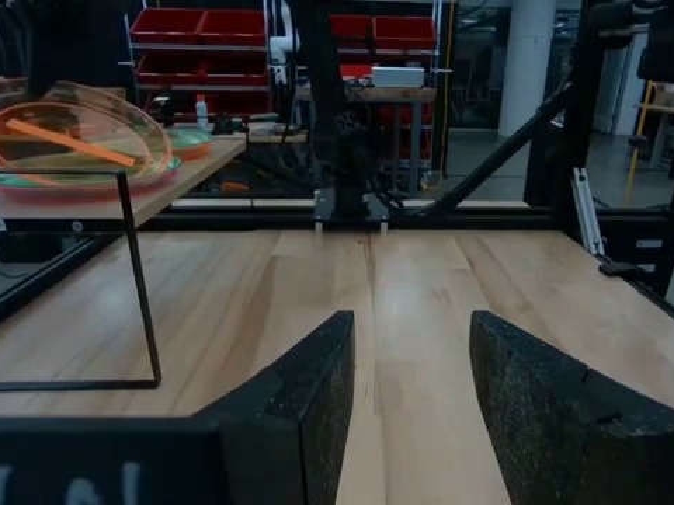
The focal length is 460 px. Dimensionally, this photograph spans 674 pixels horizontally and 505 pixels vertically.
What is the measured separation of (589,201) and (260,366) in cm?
57.4

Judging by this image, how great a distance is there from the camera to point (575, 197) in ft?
2.316

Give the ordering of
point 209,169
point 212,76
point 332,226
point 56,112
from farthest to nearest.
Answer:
point 212,76 > point 332,226 > point 209,169 > point 56,112

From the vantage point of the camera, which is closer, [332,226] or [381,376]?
[381,376]

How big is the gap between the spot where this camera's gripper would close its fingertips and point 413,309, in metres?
0.407

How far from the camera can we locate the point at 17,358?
43.9 centimetres

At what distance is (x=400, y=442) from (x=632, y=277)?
437mm

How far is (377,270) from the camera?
0.609 meters

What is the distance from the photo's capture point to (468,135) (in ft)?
15.029

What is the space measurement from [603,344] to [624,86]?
5164 mm

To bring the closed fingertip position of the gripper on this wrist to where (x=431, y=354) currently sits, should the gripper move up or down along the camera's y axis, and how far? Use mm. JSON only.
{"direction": "down", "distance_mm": 76}

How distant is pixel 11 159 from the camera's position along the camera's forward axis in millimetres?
400

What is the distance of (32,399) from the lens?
1.255ft

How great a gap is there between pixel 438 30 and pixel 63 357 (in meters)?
3.504

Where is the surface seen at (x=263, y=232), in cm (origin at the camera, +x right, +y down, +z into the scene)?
(-11.8, -3.3, 75.5)

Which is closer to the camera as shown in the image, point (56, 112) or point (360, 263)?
point (56, 112)

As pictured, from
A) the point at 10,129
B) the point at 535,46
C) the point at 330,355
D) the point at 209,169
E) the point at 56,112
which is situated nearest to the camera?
the point at 330,355

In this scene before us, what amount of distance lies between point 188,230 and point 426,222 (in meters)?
0.391

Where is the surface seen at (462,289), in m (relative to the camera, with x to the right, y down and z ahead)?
(0.156, 0.046, 0.549)

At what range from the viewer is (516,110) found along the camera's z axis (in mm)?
4376

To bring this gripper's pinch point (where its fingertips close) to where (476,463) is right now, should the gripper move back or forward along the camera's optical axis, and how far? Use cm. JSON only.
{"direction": "forward", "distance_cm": 19.5}

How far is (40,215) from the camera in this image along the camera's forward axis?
34.5cm

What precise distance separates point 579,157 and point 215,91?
3.679m

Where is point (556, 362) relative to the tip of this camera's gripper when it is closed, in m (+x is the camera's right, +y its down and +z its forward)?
(0.017, -0.001, -0.034)

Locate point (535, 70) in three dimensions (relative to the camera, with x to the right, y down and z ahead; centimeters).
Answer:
(192.2, -176.1, 423.4)

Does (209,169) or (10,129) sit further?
(209,169)

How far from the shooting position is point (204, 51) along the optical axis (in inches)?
148.93
